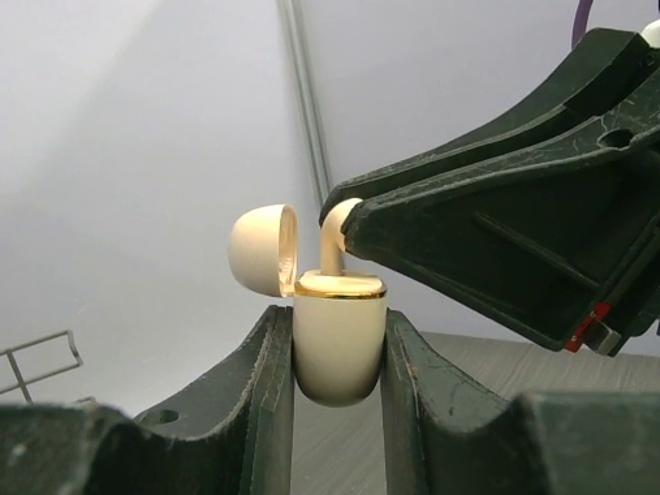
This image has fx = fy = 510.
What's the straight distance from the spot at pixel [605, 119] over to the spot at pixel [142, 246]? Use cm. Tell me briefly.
74.0cm
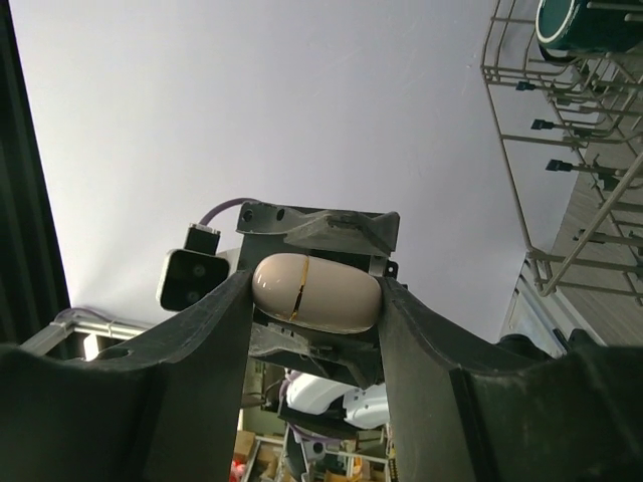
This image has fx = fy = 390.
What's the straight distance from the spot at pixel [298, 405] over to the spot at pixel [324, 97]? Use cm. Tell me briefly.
46.6cm
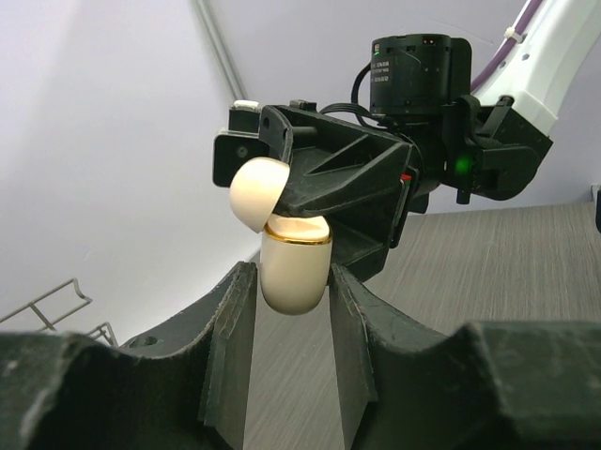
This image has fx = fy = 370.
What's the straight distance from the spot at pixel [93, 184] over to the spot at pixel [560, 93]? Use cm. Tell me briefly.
70.9cm
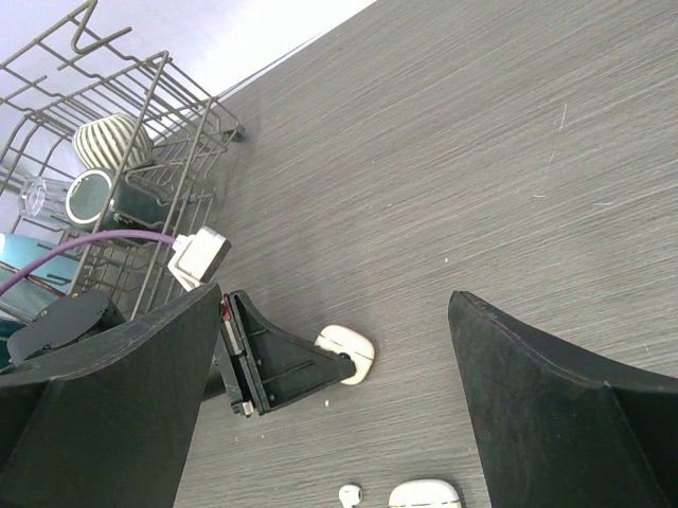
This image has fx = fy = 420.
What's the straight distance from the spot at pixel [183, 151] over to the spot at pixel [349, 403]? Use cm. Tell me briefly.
49.8cm
